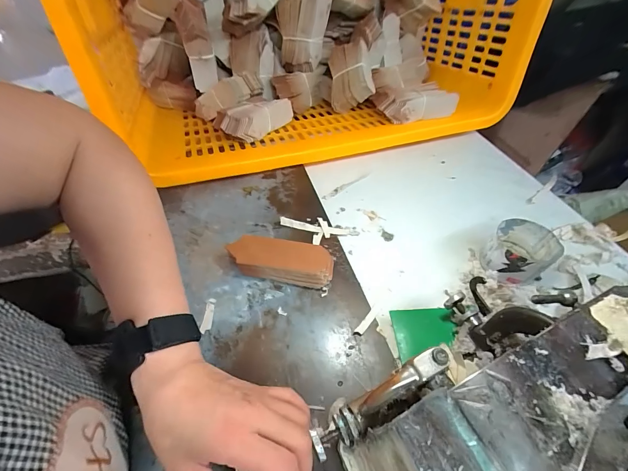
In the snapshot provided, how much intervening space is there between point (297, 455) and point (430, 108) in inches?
19.91

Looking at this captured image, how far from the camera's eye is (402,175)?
0.501 m

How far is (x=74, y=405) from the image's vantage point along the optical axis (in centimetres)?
19.2

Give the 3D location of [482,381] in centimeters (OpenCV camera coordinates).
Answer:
(9.6, 8.3, 17.6)

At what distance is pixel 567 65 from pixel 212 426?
5.545 feet

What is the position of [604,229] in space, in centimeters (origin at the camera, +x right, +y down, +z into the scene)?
(40.9, -0.8, 43.7)

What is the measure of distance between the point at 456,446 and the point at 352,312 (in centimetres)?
18.9

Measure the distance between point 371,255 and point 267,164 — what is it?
192mm

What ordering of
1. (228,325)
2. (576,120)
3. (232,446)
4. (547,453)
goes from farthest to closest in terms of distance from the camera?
(576,120) → (228,325) → (232,446) → (547,453)

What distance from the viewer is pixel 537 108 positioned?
125.9 cm

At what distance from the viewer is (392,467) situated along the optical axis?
185 millimetres

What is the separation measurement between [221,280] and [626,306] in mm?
355

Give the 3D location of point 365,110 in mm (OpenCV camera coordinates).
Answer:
(94, -230, 573)

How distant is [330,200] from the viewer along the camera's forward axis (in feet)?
1.494

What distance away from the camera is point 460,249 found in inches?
16.25

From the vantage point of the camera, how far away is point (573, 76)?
1264mm

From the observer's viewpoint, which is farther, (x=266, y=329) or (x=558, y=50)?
(x=558, y=50)

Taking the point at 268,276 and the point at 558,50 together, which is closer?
the point at 268,276

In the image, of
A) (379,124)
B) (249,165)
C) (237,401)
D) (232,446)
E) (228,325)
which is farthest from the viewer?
(379,124)

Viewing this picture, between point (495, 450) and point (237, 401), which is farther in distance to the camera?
point (237, 401)

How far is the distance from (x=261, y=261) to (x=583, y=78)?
5.349ft

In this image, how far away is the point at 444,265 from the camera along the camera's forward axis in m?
0.397

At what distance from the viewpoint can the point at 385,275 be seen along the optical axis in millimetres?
382
